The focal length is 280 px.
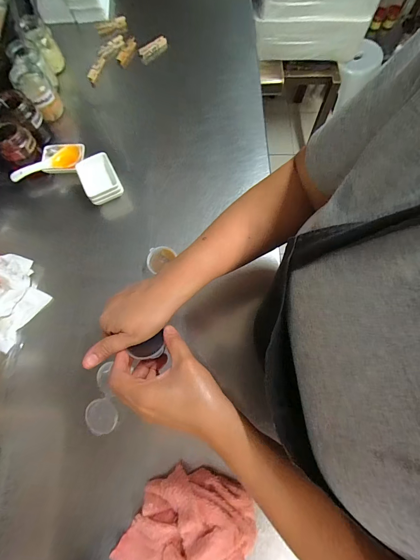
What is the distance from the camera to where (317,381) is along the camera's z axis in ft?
0.69

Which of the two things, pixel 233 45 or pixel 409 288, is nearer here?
pixel 409 288

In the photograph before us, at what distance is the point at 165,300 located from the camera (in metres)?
0.32

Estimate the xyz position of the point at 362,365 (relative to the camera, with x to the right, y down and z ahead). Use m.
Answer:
(0.099, 0.056, 0.182)

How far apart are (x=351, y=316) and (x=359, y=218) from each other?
0.07 meters

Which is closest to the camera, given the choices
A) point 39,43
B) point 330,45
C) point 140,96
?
point 39,43

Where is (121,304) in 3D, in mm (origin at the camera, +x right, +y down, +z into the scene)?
(-101, 28, 320)

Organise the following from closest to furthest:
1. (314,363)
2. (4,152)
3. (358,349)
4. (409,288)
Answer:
1. (409,288)
2. (358,349)
3. (314,363)
4. (4,152)

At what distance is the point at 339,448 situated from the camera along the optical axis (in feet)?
0.63

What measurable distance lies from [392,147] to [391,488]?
20.5cm

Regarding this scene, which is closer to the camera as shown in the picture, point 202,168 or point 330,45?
point 202,168

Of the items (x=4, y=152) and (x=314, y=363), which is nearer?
(x=314, y=363)

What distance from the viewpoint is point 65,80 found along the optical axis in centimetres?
65.1

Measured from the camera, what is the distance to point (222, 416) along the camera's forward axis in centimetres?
27.4

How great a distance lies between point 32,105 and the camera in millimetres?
537

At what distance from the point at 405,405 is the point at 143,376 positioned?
0.26 meters

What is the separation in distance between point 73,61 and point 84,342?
2.454 ft

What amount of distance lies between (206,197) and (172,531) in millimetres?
508

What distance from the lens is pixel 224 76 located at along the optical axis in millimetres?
650

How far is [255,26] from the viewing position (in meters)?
1.06

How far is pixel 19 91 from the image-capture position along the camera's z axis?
0.52 meters

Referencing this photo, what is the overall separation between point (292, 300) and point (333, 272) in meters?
0.04

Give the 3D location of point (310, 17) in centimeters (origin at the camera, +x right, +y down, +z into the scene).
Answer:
(37.2, -97.0, 103.7)
